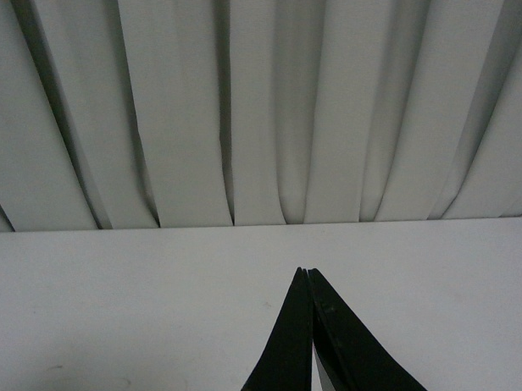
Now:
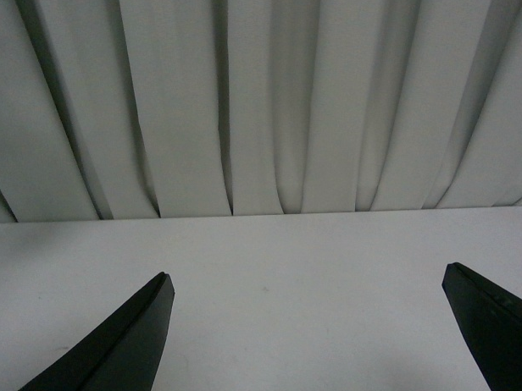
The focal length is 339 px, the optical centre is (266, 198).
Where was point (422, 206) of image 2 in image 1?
[427, 217]
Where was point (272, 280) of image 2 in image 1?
[274, 294]
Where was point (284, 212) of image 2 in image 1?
[286, 222]
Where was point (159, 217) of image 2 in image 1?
[159, 227]
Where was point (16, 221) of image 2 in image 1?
[13, 230]
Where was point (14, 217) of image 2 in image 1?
[11, 226]
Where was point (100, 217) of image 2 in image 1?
[99, 227]
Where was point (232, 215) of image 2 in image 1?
[233, 225]
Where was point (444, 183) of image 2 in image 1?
[450, 193]
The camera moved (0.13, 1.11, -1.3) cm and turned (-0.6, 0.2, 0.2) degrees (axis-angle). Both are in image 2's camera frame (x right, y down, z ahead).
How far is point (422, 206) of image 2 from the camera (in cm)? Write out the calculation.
In image 1: (427, 217)
Lens distortion: small
With the camera's turn undone = (427, 217) rotated by (0.6, -0.2, -0.2) degrees = (426, 213)
Shift in y = 213 - 206 = 7 px, too small to triangulate
Depth by eye ≈ 61.6 cm
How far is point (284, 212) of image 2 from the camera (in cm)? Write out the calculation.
In image 1: (286, 222)
Lens distortion: small
With the camera's turn undone = (286, 222) rotated by (0.6, -0.2, -0.2) degrees = (285, 218)
Shift in y = 218 - 212 = 6 px, too small to triangulate
Depth by eye ≈ 60.1 cm
